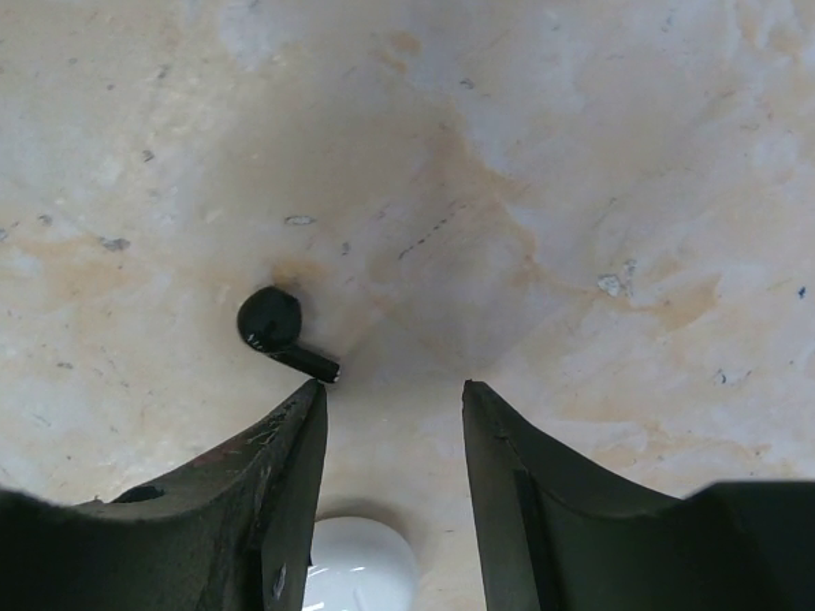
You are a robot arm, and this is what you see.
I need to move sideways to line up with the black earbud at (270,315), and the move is 1.2 in to the left.
